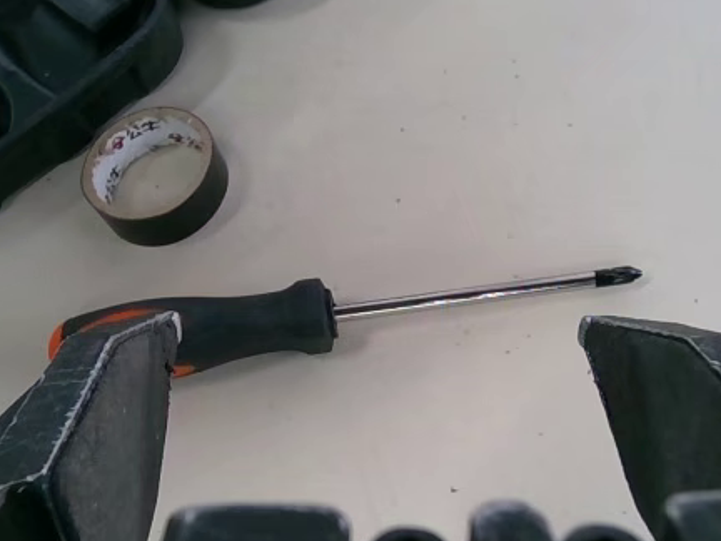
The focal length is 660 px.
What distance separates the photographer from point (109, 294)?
237mm

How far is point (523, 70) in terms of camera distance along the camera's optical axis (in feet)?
0.877

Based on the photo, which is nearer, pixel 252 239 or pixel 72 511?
pixel 72 511

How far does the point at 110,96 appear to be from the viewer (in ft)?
0.872

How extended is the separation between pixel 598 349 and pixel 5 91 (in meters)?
0.251

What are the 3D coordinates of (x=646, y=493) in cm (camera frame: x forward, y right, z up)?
(8.8, 3.8, -3.0)

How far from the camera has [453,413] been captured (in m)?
0.203

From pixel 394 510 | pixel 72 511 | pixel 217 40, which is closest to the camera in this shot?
pixel 72 511

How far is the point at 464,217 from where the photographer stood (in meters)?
0.237

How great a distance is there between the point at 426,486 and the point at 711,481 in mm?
129

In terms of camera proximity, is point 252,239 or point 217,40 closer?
point 252,239

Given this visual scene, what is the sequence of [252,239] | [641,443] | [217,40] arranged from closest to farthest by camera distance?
1. [641,443]
2. [252,239]
3. [217,40]

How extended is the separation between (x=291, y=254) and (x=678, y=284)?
0.128 m

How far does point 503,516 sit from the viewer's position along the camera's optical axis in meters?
0.056

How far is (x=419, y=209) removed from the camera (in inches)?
9.50

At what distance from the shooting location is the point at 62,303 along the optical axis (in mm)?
237

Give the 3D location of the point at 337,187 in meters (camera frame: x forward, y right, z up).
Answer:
(0.250, -0.008, 0.031)

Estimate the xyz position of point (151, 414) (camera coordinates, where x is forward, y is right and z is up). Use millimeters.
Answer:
(87, -28, -19)

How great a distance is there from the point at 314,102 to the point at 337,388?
121 mm

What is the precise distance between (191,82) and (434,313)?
0.482ft

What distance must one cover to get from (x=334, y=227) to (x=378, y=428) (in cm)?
7.6

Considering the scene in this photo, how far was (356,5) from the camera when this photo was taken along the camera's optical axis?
0.966 ft

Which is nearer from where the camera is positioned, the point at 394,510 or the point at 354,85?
the point at 394,510
